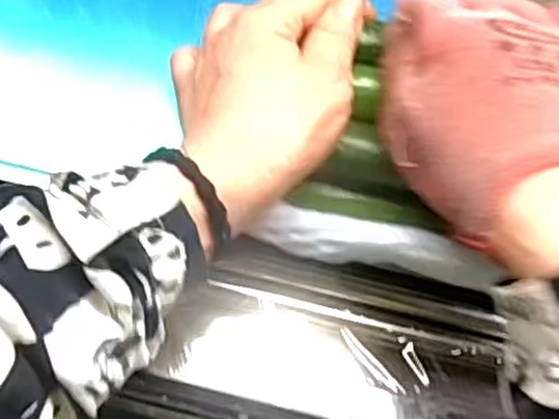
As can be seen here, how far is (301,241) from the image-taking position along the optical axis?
34.7 cm

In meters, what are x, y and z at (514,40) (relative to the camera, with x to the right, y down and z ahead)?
(0.095, -0.069, 0.304)

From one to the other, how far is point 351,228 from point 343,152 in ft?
0.12

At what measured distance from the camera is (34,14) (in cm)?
40.8

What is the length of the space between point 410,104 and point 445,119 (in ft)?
0.06

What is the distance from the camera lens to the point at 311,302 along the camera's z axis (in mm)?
376

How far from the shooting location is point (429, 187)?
30.2 centimetres

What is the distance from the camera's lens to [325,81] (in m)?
0.32

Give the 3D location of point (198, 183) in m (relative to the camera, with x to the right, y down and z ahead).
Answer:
(-0.032, -0.011, 0.287)

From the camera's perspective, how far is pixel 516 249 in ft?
0.92

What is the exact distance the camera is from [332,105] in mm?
314

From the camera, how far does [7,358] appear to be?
0.806ft

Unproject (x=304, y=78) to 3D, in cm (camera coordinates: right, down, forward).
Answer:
(1.0, -5.7, 31.5)

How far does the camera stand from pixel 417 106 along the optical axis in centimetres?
30.5

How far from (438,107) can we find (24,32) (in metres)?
0.24
